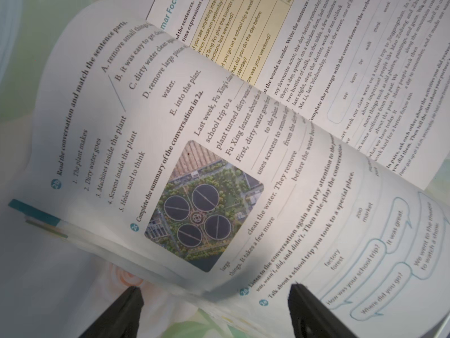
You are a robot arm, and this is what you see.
If a hand at the photo's centre reaches for the textbook page seen at (377, 68), does it go left or right?
Right.
To approach the book seen at (213, 180) from the side away from the textbook page seen at (377, 68), do I come in from the right or left, in the camera view?
Left.
